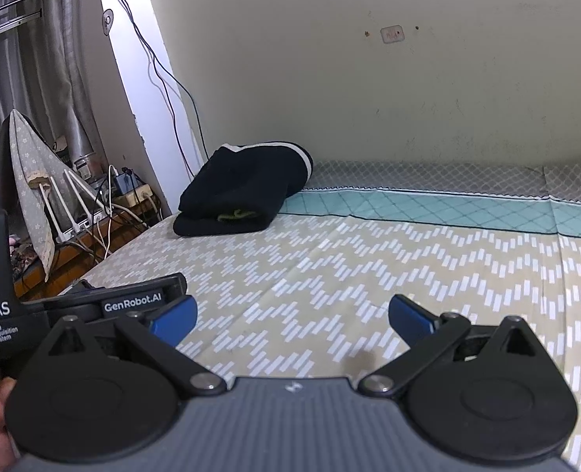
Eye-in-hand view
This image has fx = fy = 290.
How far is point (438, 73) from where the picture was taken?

30.8 centimetres

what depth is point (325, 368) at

14.7 centimetres

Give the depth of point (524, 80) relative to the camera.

23.2 centimetres

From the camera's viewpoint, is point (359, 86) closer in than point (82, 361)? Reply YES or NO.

NO

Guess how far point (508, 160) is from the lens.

29.9 centimetres

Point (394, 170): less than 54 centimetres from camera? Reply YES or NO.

YES

